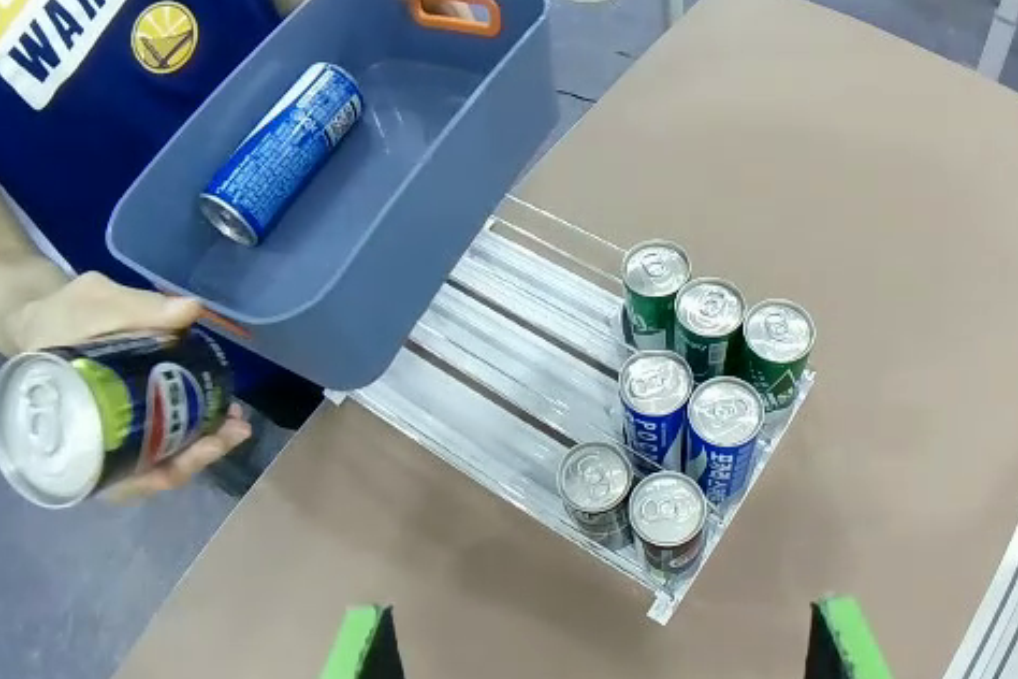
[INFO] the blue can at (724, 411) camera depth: 20.3 inches
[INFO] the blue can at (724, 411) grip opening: 1.7 inches
